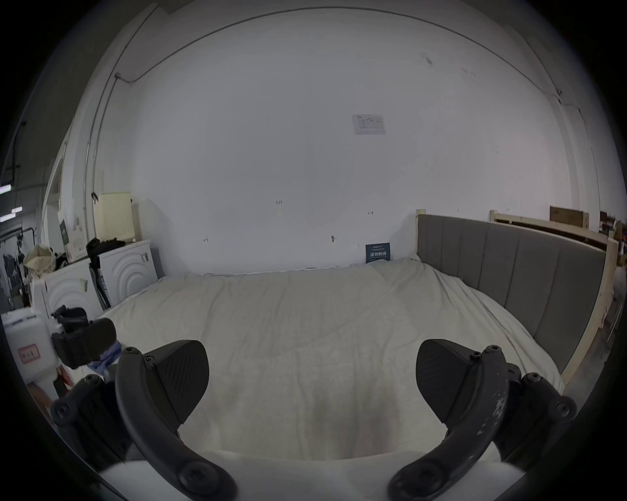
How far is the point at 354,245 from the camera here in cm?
125.2

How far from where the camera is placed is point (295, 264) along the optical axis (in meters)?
1.30

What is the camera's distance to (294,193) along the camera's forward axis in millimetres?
1201

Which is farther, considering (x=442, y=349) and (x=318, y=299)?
(x=318, y=299)

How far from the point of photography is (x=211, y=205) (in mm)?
1250

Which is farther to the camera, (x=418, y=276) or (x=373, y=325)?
(x=418, y=276)

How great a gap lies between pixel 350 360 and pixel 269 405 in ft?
0.75

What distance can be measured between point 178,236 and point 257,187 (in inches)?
33.31

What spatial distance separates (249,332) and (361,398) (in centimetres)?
41.8

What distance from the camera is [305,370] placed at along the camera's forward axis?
40.2 centimetres

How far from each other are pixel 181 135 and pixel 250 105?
2.214 feet

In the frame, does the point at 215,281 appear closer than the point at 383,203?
Yes

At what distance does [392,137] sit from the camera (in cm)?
106.3

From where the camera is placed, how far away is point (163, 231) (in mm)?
1324

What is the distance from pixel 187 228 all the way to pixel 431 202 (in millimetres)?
1914

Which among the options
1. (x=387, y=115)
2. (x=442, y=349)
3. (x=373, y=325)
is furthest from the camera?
(x=387, y=115)

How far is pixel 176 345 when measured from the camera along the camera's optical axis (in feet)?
0.20

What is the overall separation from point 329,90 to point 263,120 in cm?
53.6

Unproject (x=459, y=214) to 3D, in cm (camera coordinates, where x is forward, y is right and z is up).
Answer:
(113.9, 114.3, 28.7)

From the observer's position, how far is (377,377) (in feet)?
1.15

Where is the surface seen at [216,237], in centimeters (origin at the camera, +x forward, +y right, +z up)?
(130.0, -74.6, 10.6)

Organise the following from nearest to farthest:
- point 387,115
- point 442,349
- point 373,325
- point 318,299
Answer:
point 442,349
point 373,325
point 318,299
point 387,115

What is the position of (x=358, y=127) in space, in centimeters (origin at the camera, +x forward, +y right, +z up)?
(106.8, 30.7, 85.4)
